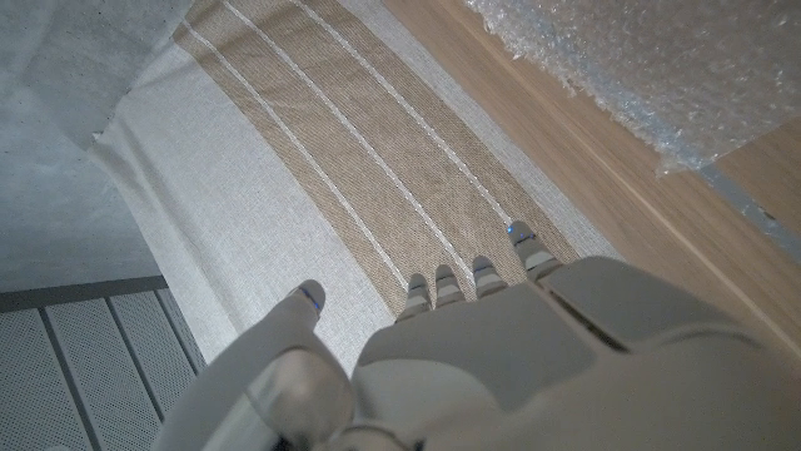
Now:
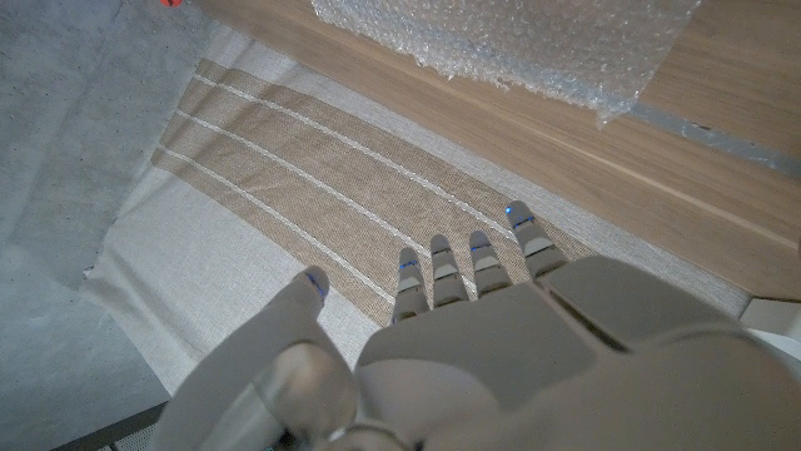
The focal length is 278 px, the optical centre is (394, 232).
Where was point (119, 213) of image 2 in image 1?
[134, 84]
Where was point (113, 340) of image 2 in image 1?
[116, 207]
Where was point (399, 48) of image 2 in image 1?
[470, 2]
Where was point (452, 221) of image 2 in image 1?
[468, 203]
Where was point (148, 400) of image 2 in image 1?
[142, 269]
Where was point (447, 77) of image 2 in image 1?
[512, 54]
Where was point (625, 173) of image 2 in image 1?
[660, 221]
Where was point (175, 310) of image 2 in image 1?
[179, 201]
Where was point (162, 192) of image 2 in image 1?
[180, 75]
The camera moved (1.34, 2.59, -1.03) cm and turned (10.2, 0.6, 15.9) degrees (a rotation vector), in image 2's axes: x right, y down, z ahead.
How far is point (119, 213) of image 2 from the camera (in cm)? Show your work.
In image 1: (134, 84)
Lens distortion: small, but non-square pixels can throw off triangulation
Depth by eye ≈ 84.8 cm
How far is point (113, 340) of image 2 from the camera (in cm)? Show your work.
In image 1: (116, 207)
Lens distortion: small, but non-square pixels can throw off triangulation
Depth by eye ≈ 104.3 cm
